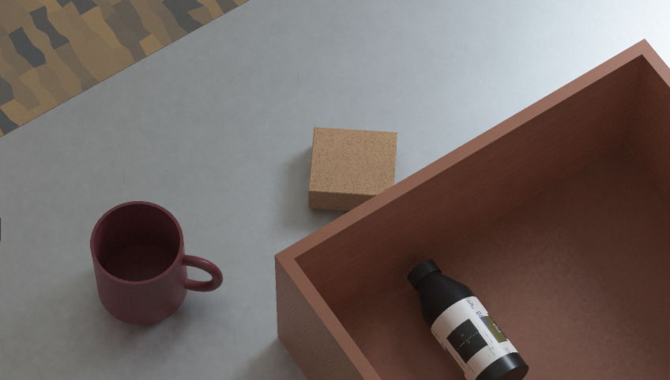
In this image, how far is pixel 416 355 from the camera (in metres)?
2.348

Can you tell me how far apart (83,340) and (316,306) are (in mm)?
279

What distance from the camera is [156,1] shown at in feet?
11.866

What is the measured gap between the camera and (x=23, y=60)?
3570 mm

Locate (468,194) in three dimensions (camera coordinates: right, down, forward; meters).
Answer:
(0.122, 0.004, 2.326)

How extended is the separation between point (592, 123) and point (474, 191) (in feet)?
0.441

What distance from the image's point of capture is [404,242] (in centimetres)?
232.6

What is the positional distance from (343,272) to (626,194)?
1.010 feet

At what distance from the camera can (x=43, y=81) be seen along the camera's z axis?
355.4 cm

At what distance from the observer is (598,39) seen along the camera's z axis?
2513 mm

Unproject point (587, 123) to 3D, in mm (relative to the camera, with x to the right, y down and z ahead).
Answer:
(234, -62, 2360)

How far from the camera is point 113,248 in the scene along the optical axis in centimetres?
238.1

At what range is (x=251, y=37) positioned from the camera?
2.512 metres

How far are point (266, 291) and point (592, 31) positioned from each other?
428 millimetres

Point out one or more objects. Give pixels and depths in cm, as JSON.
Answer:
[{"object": "mug", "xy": [144, 264], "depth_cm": 239.0}]
